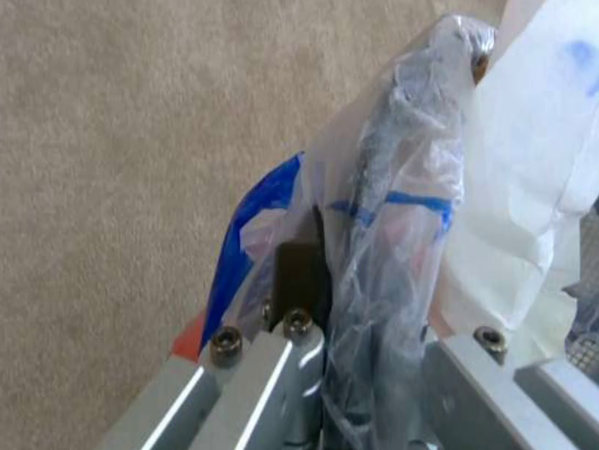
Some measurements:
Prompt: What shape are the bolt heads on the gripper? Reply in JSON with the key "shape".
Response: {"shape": "round"}

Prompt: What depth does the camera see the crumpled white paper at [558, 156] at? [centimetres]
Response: 11.5 cm

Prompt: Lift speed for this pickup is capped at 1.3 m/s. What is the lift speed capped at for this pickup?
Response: The lift speed is capped at 1.3 m/s.

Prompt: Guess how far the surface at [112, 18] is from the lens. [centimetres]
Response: 45.2 cm

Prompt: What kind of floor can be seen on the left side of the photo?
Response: It looks like a plain beige or tan carpet.

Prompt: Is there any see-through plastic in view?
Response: Yes, there is.

